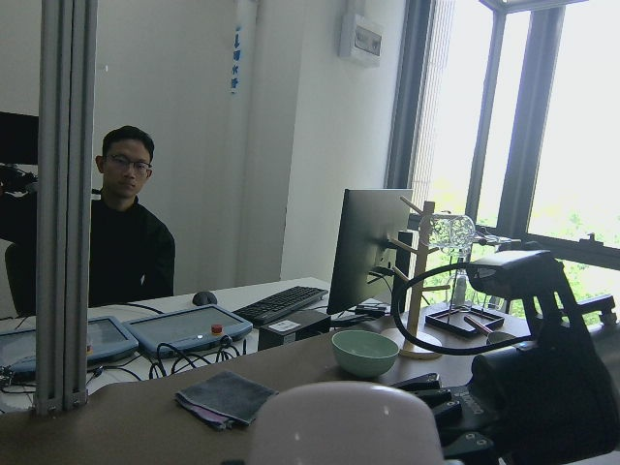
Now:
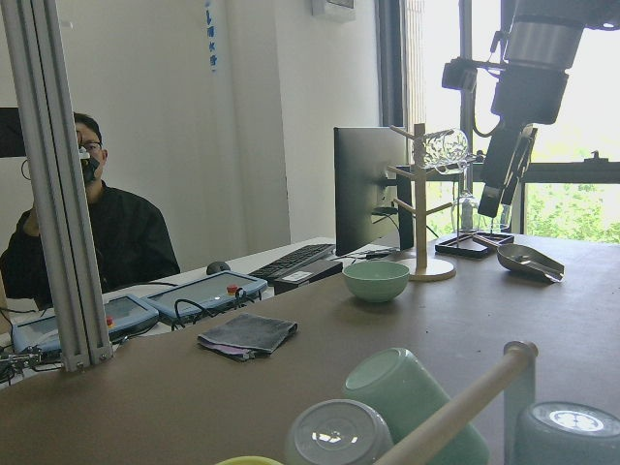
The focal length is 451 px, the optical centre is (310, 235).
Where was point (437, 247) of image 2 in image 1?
[427, 318]
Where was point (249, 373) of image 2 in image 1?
[223, 446]
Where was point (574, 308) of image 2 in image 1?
hidden
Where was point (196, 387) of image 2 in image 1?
[167, 457]
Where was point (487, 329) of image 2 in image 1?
hidden
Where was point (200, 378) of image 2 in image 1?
[172, 444]
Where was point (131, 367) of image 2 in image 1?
[103, 419]
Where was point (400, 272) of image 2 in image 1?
[390, 350]
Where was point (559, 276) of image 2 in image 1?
hidden
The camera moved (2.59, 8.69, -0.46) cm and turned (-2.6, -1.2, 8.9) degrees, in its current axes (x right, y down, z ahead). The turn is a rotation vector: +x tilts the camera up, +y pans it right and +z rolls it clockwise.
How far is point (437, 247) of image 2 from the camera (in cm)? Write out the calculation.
In image 1: (427, 318)
Lens distortion: small
With the camera's turn undone = (427, 318) rotated by (2.6, 1.2, -8.9) degrees = (446, 278)
Parallax in y = 278 - 247 = 31 px
Pixels from centre = 278 - 235 = 43 px
Depth = (focal length * move down - pixels from centre * move ahead) / parallax = (451 * 8.69 - 43 * (-0.46)) / 31 = (3919.19 - (-19.78)) / 31 = 3938.97 / 31 = 127.1 cm
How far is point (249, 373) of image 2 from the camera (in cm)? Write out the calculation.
In image 1: (223, 446)
Lens distortion: small
With the camera's turn undone = (223, 446) rotated by (2.6, 1.2, -8.9) degrees = (266, 431)
Parallax in y = 431 - 373 = 58 px
Pixels from centre = 431 - 235 = 196 px
Depth = (focal length * move down - pixels from centre * move ahead) / parallax = (451 * 8.69 - 196 * (-0.46)) / 58 = (3919.19 - (-90.16)) / 58 = 4009.35 / 58 = 69.1 cm
